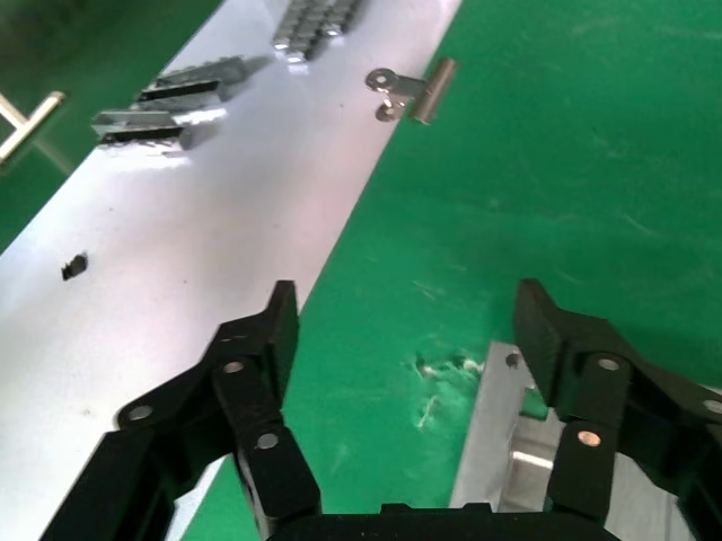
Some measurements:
Which is farther away in this picture, the spot at column 146, row 321 or the spot at column 197, row 116?
The spot at column 197, row 116, by depth.
Assess if the spot at column 431, row 116 is at a larger distance from the camera than the spot at column 44, row 280. Yes or no?
no
need distance the spot at column 431, row 116 to the spot at column 146, row 321
Answer in centimetres.
Roughly 37.5 centimeters in a straight line.
Which is nearest the camera out of the spot at column 693, row 111 and the spot at column 156, row 315?
The closer one is the spot at column 693, row 111.
I want to know how far the spot at column 197, row 116 is from the spot at column 156, row 315. Answer in centimetres.
28.3 centimeters
Is the spot at column 248, row 89 less than 100 centimeters from the camera? Yes or no?
yes
